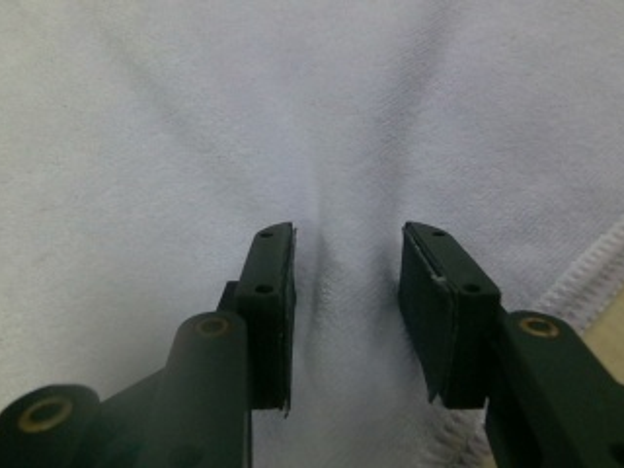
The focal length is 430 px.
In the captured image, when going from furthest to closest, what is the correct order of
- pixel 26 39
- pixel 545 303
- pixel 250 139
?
1. pixel 26 39
2. pixel 250 139
3. pixel 545 303

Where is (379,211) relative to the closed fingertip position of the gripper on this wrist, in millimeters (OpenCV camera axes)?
(12, -13, 19)

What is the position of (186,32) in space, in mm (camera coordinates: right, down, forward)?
(-54, -87, 181)

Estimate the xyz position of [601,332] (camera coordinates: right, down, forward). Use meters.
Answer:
(0.086, 0.029, 0.126)

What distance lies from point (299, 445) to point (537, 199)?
11.0 centimetres

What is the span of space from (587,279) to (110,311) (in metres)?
0.148

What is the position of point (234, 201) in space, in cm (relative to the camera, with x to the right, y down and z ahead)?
(-2.7, -1.1, 14.8)

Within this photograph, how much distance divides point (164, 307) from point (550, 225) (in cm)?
12.8

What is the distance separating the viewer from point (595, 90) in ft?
0.521

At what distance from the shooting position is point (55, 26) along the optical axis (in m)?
0.190

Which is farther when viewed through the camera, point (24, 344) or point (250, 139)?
point (250, 139)

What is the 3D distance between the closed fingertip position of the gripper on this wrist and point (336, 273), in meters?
0.010

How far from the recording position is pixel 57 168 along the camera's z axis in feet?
0.531

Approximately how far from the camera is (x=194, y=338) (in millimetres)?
66

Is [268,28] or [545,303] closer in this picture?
[545,303]

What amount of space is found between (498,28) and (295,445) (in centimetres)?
17.1

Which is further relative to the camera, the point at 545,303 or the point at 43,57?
the point at 43,57

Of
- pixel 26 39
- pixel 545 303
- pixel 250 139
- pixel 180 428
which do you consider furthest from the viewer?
pixel 26 39

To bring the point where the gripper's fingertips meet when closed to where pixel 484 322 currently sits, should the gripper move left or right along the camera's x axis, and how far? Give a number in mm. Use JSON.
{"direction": "right", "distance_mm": 21}

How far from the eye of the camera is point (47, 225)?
14.9 cm

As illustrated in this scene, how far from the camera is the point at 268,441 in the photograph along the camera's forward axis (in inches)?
4.05

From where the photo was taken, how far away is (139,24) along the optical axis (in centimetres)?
18.5

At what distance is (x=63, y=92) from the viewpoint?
0.574 ft

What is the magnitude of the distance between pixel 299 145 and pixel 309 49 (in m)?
0.047

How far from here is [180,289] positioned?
0.131 meters

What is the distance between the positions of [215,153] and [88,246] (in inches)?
2.16

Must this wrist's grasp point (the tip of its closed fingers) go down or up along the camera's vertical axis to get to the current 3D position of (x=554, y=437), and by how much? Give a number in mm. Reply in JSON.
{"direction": "down", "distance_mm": 18}
